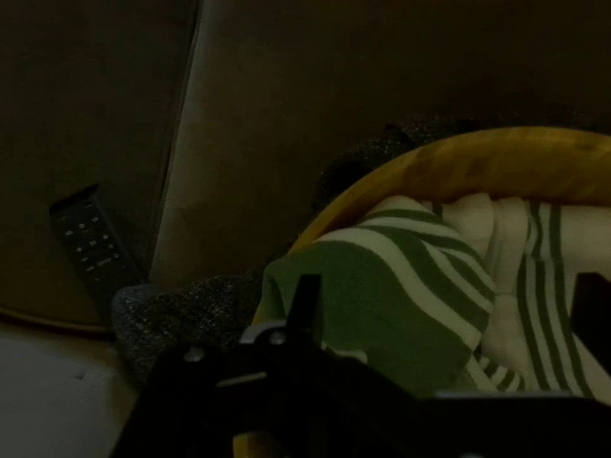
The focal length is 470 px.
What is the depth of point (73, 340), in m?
0.440
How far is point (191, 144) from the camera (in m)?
0.409
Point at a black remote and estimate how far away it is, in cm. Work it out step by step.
Position in the image: (104, 264)
Opposite edges: (75, 267), (121, 244)
Size in the image = √((121 − 75)² + (267 − 244)²) = 51 px
Real size ≈ 4.5 cm
Depth = focal length × real size ÷ size in the image = 470 × 4.5 ÷ 51 = 41.5 cm
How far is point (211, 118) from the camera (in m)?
0.405
